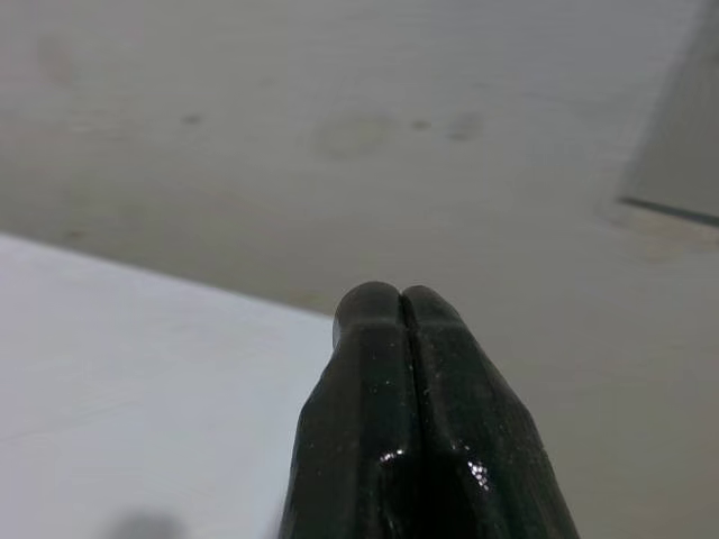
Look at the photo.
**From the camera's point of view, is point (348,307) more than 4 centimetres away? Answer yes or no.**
yes

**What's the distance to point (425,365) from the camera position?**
It's roughly 7 centimetres from the lens.

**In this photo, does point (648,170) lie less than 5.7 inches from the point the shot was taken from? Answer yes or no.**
no

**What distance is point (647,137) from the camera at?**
It's 35 centimetres away.

